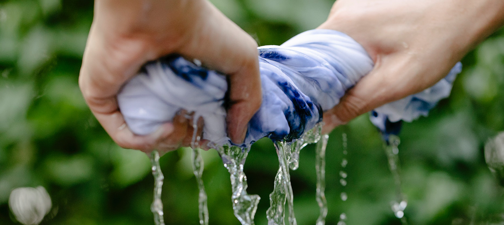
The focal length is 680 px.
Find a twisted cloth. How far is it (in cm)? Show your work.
Pixel: (284, 90)
Opposite edges: (117, 97), (460, 70)
Size in the image = sqrt((460 - 117)**2 + (97 - 70)**2) = 344 px
True size ~ 31.0 cm
Distance from the camera = focal length * true size / size in the image = 680 * 31.0 / 344 = 61.3 cm
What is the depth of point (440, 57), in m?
0.715
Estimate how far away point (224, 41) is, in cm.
51.3
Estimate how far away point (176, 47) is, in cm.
49.9
